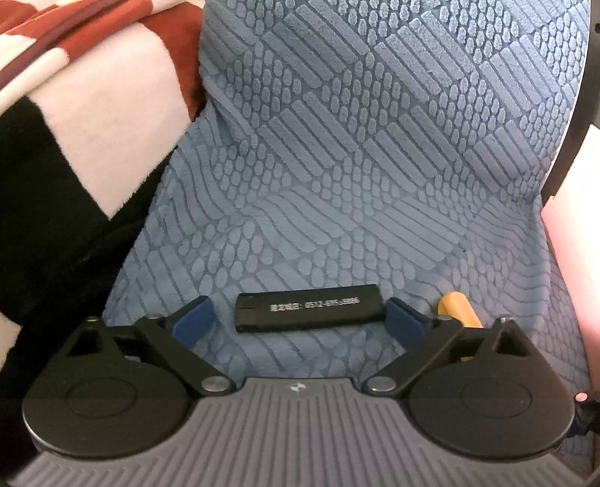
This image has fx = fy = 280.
Along the camera's viewing axis, the blue textured cover seen at x=356, y=157 is 22 cm out.
The camera is separated from point x=256, y=117 by 22 cm.
The camera is separated from point x=480, y=120 by 18 cm.
A string stretched from point x=387, y=91 to point x=256, y=117 would measure 11 cm.
In the comparison between point x=177, y=332 and point x=228, y=176, the closer to the camera is point x=177, y=332.
In camera coordinates, point x=387, y=91 has a depth of 19 cm.
Between point x=262, y=359 and point x=196, y=363, the object deeper in the scene is point x=262, y=359.
